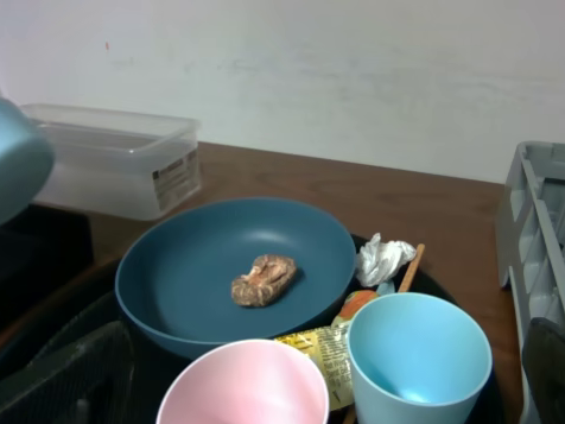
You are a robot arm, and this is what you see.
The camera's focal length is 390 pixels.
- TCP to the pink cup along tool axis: 3.2in
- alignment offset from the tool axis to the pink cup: left by 1.6in and down by 4.1in
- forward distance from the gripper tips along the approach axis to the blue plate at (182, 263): 9.9in
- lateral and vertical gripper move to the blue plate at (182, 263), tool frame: left by 5.7in and down by 5.2in
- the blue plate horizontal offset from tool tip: left by 5.7in
